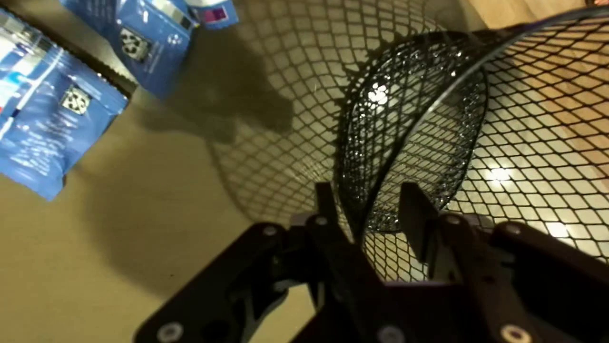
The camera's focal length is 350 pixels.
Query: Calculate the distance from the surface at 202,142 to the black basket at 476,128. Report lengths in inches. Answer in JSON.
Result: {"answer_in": 8}
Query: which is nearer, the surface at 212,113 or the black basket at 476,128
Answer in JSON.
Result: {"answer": "surface at 212,113"}
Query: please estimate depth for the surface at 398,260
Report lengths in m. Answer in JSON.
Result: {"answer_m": 0.30}
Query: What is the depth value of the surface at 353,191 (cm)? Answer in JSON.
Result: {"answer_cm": 23}
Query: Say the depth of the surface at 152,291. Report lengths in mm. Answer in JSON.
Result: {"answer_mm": 249}
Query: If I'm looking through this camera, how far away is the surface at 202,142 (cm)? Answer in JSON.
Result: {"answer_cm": 21}
